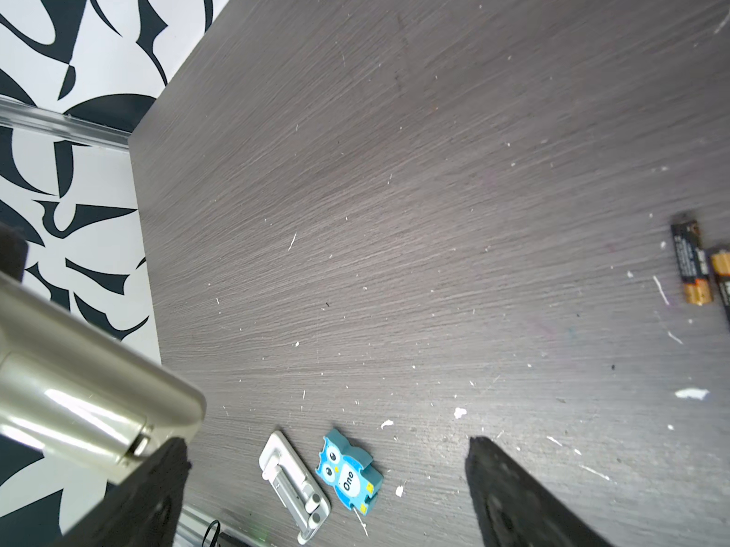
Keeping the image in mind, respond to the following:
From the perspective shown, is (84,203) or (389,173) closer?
(389,173)

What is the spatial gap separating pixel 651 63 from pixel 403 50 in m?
0.171

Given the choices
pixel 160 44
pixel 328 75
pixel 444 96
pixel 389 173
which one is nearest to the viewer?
pixel 444 96

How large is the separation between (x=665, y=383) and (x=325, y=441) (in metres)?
0.298

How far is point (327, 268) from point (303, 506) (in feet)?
0.867

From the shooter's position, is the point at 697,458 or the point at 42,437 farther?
the point at 697,458

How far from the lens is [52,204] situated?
1.781 feet

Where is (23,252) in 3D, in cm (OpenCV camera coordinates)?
(-14.9, -0.9, 11.9)

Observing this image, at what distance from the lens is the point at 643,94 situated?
0.206 meters

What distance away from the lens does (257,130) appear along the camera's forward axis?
1.293 feet

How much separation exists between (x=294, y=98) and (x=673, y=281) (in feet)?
1.185

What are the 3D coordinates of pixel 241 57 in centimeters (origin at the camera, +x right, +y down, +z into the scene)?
(-16.8, -27.3, 40.4)

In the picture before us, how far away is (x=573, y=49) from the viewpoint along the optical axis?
222 mm

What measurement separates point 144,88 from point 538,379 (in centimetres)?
74.6

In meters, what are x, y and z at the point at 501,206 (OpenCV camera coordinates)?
(0.101, -0.047, 0.248)

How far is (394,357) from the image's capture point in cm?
30.4

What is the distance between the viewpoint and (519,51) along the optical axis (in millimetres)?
237

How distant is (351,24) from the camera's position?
31.1 centimetres

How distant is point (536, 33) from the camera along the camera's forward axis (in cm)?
23.2

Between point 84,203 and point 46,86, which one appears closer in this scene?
point 46,86

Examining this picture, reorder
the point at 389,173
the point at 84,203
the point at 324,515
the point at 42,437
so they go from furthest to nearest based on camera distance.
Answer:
the point at 84,203, the point at 324,515, the point at 389,173, the point at 42,437

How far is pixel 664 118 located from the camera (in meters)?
0.202

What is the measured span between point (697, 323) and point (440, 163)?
0.599ft
